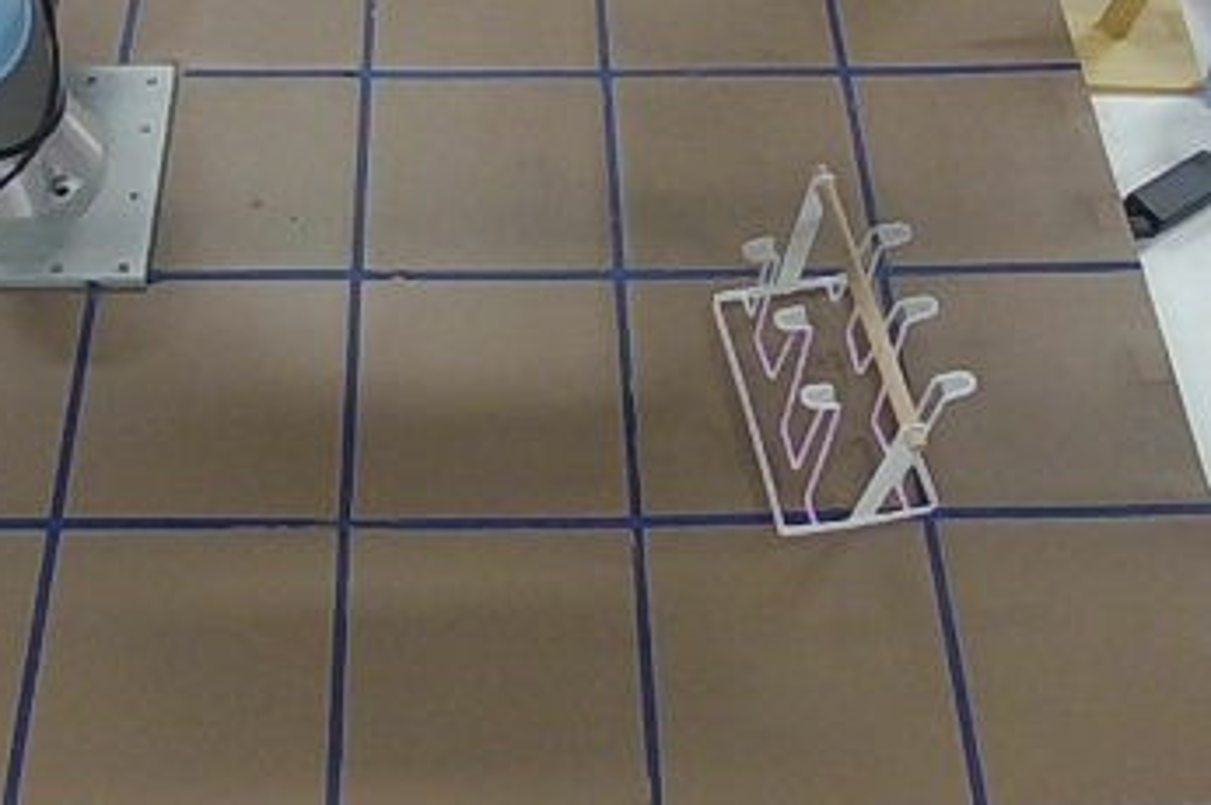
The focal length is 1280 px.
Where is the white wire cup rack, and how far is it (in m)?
(817, 334), 1.146 m
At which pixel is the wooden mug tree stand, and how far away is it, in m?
(1135, 26), 1.392 m
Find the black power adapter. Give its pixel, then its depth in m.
(1174, 194), 1.287 m
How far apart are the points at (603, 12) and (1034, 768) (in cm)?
81.5
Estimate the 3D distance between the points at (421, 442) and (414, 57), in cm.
43.2
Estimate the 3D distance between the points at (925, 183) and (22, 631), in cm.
89.7
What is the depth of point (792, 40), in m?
1.313
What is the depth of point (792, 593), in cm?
103.0
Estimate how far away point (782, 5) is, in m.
1.343
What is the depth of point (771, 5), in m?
1.342
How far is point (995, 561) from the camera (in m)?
1.040
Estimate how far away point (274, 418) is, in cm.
111.3
